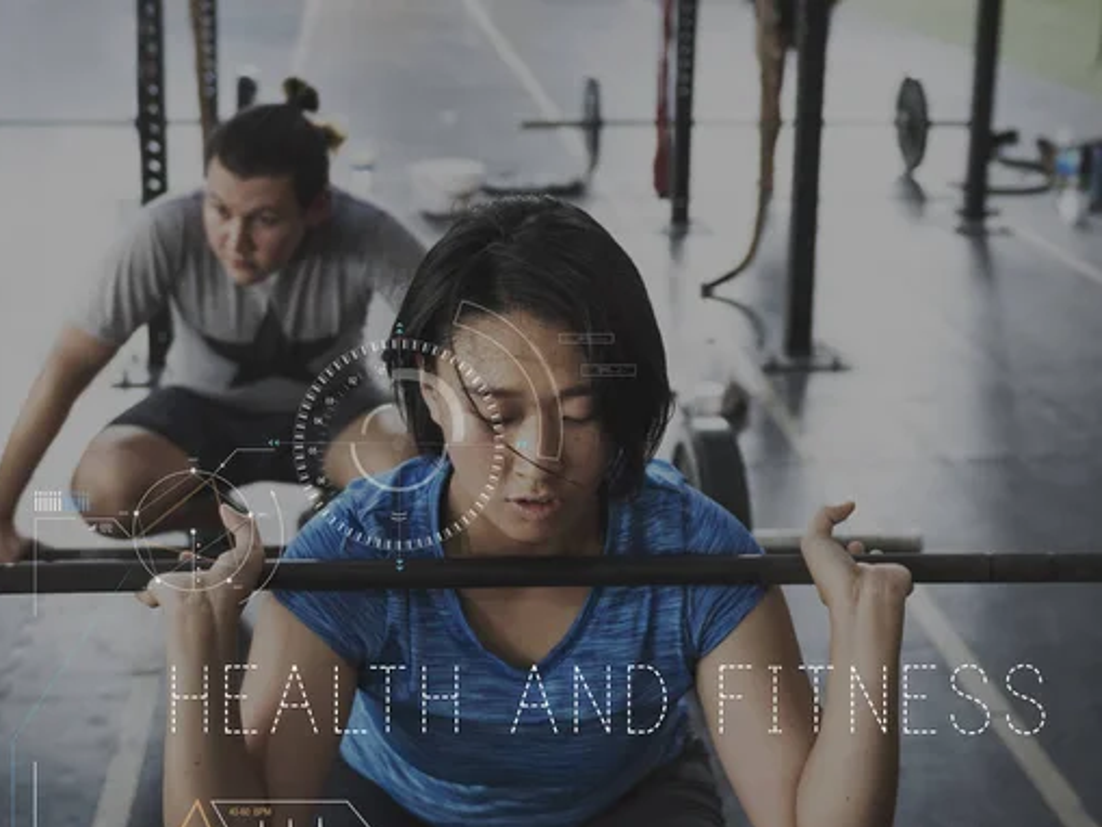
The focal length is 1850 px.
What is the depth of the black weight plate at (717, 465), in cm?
209.2
